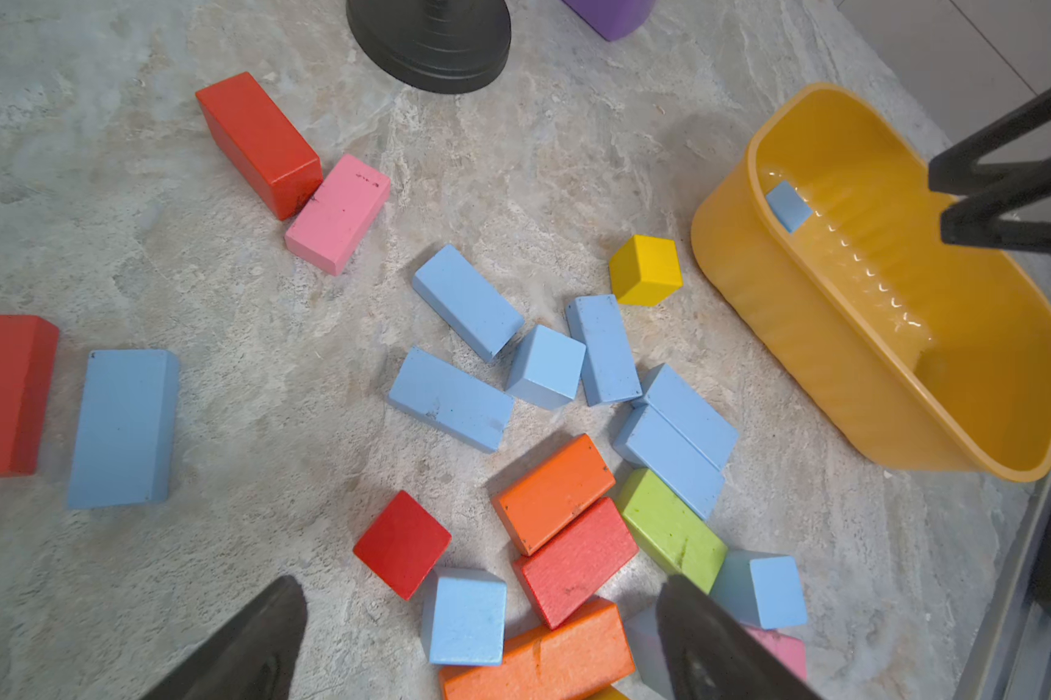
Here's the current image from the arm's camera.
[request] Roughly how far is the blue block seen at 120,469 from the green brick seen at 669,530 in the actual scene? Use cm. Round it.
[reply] Approximately 24 cm.
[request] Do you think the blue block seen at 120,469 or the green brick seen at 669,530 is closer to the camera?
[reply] The blue block.
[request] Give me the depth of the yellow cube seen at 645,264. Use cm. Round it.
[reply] Approximately 24 cm.
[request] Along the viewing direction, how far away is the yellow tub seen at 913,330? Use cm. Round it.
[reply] Approximately 31 cm.
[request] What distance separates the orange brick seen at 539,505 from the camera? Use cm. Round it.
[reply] Approximately 20 cm.
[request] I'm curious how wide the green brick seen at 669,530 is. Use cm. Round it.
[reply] Approximately 3 cm.
